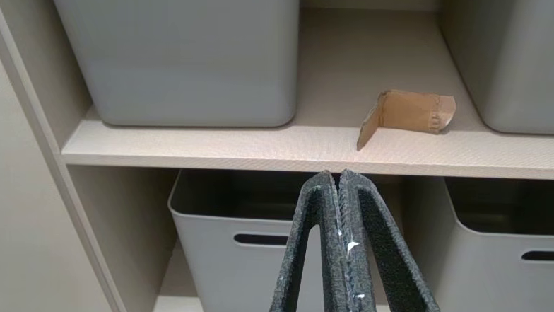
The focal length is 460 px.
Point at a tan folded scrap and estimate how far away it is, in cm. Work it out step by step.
Position in the image: (407, 115)
Edge pixels: (362, 122), (455, 103)
Apparent size = √((455 - 362)² + (122 - 103)²) = 95 px
True size ≈ 10.9 cm
Distance = focal length · true size / apparent size = 460 · 10.9 / 95 = 52.8 cm
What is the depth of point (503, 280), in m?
0.623
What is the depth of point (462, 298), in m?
0.659
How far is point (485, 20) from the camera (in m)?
0.517
